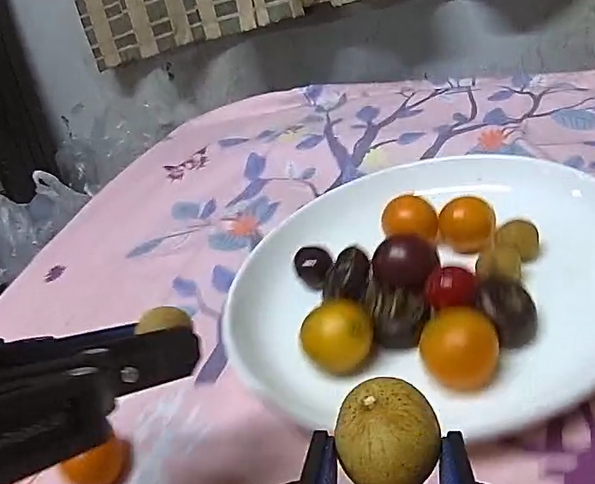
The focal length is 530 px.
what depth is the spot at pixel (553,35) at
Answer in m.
0.870
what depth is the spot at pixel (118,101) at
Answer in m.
1.317
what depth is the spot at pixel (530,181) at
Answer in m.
0.348
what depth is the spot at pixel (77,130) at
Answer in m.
1.582
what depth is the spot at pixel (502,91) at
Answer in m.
0.515
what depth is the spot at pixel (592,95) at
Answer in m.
0.464
